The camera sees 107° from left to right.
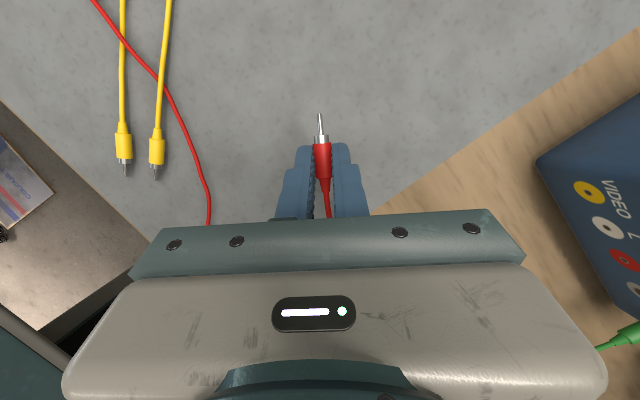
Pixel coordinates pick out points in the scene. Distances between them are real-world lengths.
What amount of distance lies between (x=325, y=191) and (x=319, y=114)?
0.050 m

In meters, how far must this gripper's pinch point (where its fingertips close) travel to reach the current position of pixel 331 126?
0.068

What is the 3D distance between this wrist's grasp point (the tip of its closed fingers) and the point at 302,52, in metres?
0.106

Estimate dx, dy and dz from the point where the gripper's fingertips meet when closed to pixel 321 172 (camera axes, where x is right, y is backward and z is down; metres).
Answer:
(-0.001, 0.006, 0.011)

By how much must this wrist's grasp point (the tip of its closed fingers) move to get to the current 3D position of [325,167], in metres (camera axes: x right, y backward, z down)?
(0.001, 0.007, 0.008)

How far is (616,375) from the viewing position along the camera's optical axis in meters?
0.281

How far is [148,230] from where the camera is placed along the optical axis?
0.257m

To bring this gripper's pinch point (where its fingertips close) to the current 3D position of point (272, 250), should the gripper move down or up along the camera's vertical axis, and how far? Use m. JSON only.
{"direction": "down", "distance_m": 0.044}

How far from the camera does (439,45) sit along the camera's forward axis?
195 mm

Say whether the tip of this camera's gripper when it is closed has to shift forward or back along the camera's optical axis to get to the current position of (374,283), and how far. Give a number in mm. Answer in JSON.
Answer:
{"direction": "back", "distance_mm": 103}

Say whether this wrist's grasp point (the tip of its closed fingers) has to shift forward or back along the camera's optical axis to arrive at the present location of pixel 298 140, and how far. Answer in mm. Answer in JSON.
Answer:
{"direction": "forward", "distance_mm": 61}

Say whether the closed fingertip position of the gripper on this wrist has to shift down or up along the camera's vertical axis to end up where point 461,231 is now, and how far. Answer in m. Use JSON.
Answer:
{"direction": "down", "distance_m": 0.038}

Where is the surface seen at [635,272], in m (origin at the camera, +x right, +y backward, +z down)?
(0.255, -0.191, 0.058)

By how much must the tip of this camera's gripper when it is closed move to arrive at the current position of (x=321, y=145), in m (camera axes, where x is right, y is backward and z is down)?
(-0.001, 0.011, -0.006)

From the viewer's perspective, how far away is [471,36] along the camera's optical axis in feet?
0.629

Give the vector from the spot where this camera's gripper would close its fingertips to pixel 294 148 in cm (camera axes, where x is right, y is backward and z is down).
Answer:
(-2.6, -6.3, -2.0)

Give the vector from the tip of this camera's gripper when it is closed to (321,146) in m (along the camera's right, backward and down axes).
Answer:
(-0.001, 0.011, -0.005)

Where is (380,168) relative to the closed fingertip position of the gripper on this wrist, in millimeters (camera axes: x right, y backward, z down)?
(55, -64, -1)
